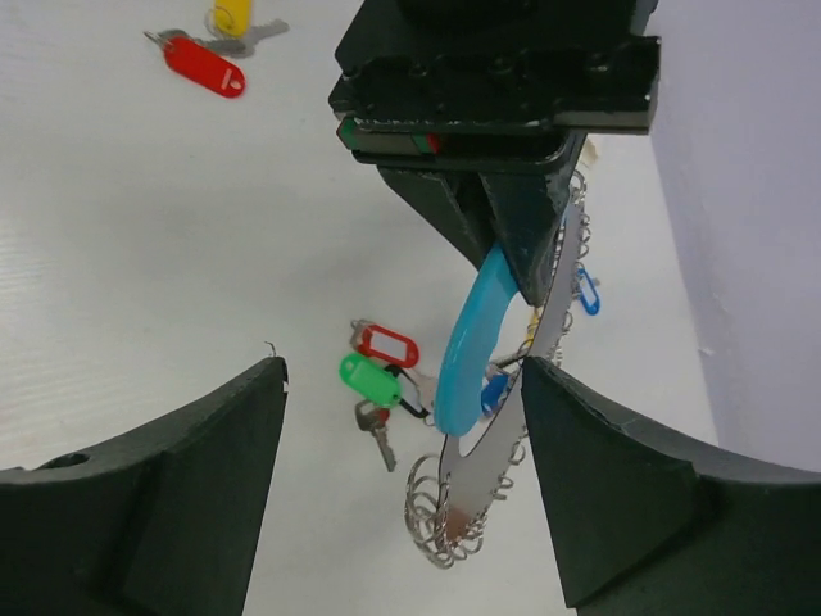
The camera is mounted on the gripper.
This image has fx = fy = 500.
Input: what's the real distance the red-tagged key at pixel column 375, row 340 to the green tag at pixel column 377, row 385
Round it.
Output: Approximately 3 centimeters.
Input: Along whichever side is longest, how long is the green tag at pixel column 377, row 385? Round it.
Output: It's 5 centimeters long.
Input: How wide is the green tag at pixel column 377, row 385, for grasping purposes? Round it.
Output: About 2 centimeters across.
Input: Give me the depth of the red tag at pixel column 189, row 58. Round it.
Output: Roughly 30 centimeters.
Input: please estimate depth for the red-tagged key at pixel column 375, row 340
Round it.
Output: Estimated at 34 centimeters.
